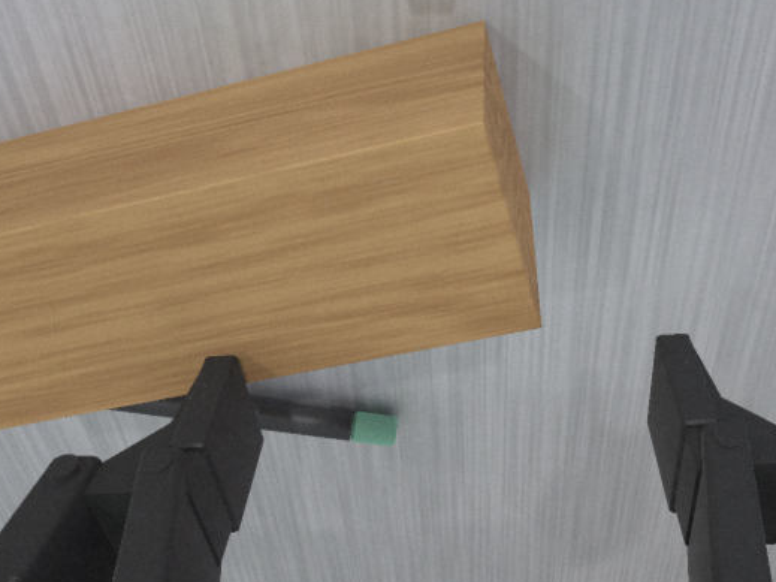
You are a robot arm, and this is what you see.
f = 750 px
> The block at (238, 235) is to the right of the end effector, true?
No
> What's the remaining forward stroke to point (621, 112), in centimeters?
Approx. 4.7 centimeters
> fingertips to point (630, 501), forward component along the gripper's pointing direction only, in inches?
Approx. 1.8 inches
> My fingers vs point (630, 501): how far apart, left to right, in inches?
Right: 2.2 inches
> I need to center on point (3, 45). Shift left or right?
Left
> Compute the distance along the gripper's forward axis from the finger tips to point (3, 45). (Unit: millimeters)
Approx. 50 millimeters
